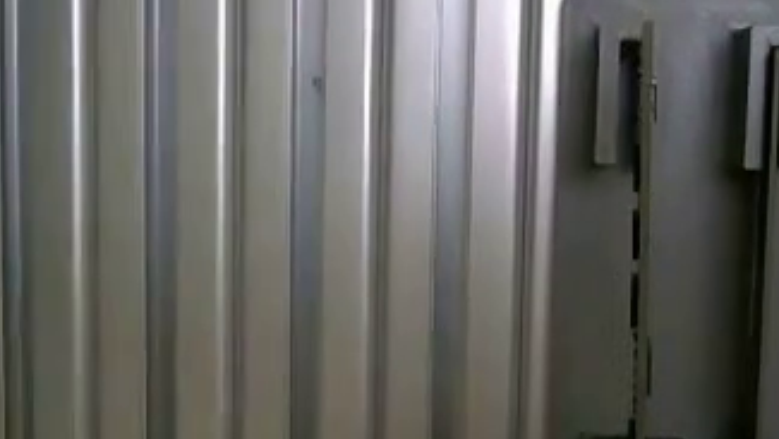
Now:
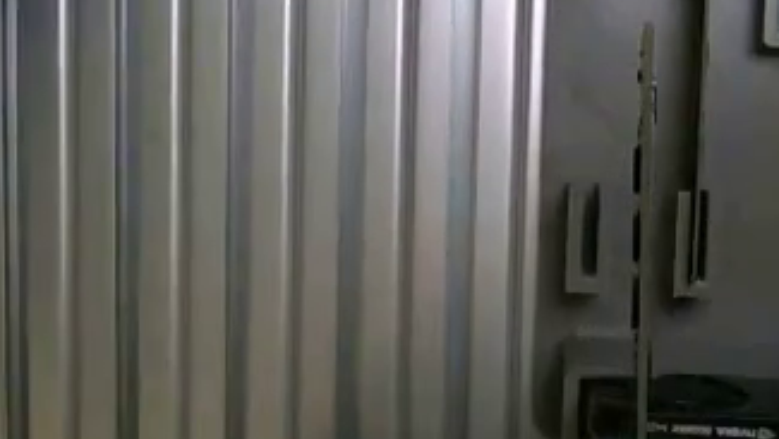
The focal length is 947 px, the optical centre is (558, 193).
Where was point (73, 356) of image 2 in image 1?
out of view
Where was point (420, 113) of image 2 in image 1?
[390, 341]
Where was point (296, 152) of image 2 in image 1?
[231, 387]
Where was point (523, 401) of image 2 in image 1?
out of view
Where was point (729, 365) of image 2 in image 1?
out of view
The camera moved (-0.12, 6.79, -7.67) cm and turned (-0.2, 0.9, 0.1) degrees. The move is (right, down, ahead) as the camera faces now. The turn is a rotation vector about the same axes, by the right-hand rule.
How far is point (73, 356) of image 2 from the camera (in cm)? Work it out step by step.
In image 1: out of view, so can't triangulate
Estimated depth ≈ 33.9 cm
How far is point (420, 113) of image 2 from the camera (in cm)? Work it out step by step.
In image 1: (390, 341)
Lens distortion: small
Corrected for the turn = (390, 341) rotated by (0.2, -0.9, -0.1) degrees = (375, 338)
Parallax in y = 338 - 113 = 225 px
Pixels from centre = 338 - 193 = 145 px
Depth = (focal length · move down - pixels from centre · move ahead) / parallax = (947 · 6.79 - 145 · (-7.67)) / 225 = (6430.13 - (-1112.15)) / 225 = 7542.28 / 225 = 33.5 cm
